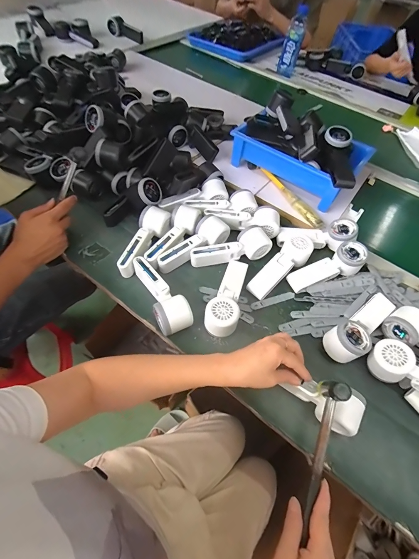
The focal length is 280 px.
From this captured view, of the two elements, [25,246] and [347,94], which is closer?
[25,246]

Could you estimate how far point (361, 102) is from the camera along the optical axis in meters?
1.076

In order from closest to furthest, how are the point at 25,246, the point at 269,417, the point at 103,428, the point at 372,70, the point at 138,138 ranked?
the point at 269,417
the point at 25,246
the point at 138,138
the point at 103,428
the point at 372,70

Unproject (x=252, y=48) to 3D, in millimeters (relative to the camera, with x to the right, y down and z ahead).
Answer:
(192, -1041, 1250)

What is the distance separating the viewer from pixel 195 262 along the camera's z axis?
0.561m

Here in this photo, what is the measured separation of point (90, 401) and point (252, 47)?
5.027 feet

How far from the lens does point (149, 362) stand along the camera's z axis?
39.1 cm

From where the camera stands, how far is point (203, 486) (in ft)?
1.807

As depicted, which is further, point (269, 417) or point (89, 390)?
point (269, 417)

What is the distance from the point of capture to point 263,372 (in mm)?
372

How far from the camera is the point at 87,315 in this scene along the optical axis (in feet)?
4.206

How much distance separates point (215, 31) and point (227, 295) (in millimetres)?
1382

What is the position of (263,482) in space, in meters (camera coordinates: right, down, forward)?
(0.110, 0.413, 0.565)

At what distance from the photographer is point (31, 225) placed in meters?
0.505

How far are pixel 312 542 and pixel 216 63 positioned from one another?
1.568m

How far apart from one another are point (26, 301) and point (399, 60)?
5.070 feet

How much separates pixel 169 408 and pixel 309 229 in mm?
862

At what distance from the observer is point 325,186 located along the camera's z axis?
63.8 cm

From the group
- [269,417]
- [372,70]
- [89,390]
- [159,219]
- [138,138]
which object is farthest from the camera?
[372,70]

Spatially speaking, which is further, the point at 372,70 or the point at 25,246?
the point at 372,70

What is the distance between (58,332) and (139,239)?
0.920 m

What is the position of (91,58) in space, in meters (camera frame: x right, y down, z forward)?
(-0.409, -0.769, 0.965)

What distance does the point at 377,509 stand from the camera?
377 mm
